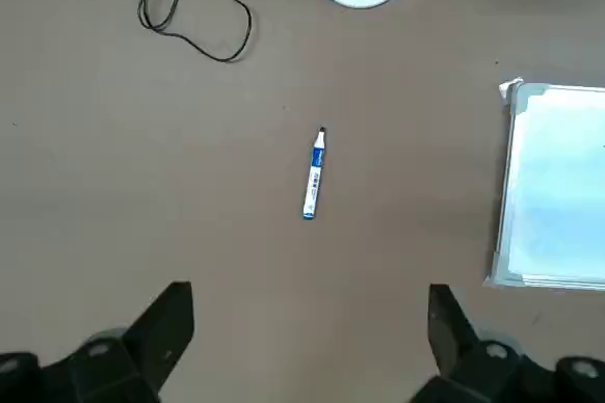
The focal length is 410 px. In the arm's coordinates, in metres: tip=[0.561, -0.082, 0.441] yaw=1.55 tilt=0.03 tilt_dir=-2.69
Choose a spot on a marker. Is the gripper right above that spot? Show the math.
Marker: at (319, 145)
Going straight down, the gripper lands at: (338, 165)
Offset right in the picture ≈ -0.028 m
Offset up in the picture ≈ 0.028 m
Picture right, in the arm's axes = (cos(yaw), sin(yaw)) = (cos(1.55), sin(1.55)) = (0.021, 1.000)
Picture up, in the arm's axes = (-sin(yaw), cos(yaw)) = (-1.000, 0.021)
Move = offset right × picture right + offset up × picture up = -0.028 × (0.021, 1.000) + 0.028 × (-1.000, 0.021) = (-0.029, -0.027) m
Target = tip + move = (0.561, -0.082) + (-0.029, -0.027) = (0.532, -0.109) m
Distance to move = √((-0.029)² + (-0.027)²) = 0.040 m
Lined up (within 0.02 m)? 0.040 ≥ 0.02, so no
